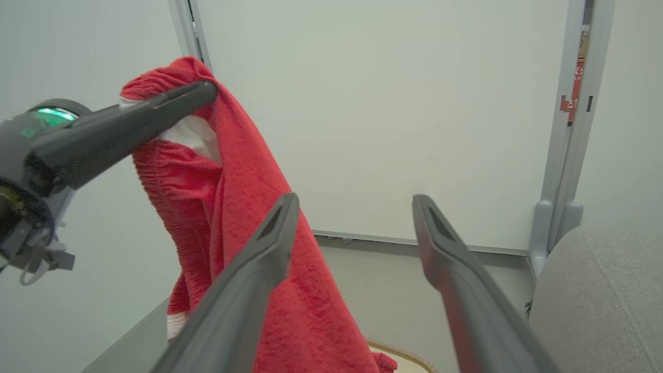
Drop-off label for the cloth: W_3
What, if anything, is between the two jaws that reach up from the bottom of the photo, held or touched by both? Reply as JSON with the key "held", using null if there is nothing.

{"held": null}

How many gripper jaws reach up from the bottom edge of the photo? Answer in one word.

Two

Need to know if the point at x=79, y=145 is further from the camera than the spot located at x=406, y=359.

no

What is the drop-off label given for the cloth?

The drop-off label for the cloth is W_3.

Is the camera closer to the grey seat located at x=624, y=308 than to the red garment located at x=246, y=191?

no

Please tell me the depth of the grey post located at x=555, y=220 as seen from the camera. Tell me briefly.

It's roughly 69.4 cm from the lens.

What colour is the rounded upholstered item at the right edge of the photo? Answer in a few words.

Light grey

